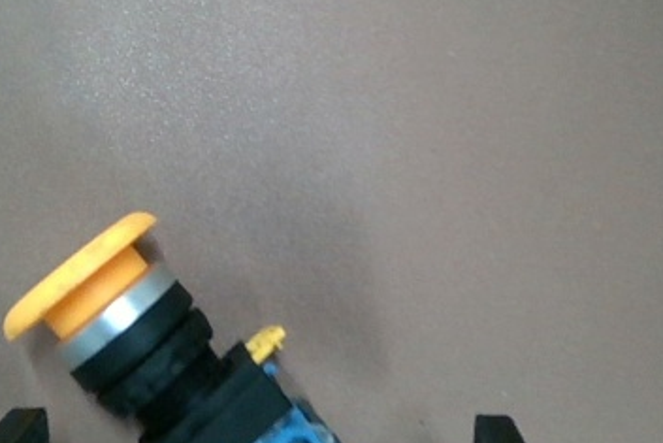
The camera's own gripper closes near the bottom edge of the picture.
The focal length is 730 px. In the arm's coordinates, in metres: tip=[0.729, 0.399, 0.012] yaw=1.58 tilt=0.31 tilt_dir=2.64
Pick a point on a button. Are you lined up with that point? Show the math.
Button: at (170, 396)
Spot straight below the gripper: (267, 430)
Gap right in the picture ≈ -0.021 m
Gap up in the picture ≈ 0.011 m
Picture right, in the arm's axes = (cos(yaw), sin(yaw)) = (cos(1.58), sin(1.58)) = (-0.009, 1.000)
Picture up, in the arm's axes = (-sin(yaw), cos(yaw)) = (-1.000, -0.009)
Move = gap right · picture right + gap up · picture up = -0.021 · (-0.009, 1.000) + 0.011 · (-1.000, -0.009) = (-0.011, -0.021) m
New position = tip + move = (0.729, 0.399) + (-0.011, -0.021) = (0.718, 0.378) m
Distance to move = √((-0.011)² + (-0.021)²) = 0.024 m
Lined up (within 0.02 m)? 0.024 ≥ 0.02, so no
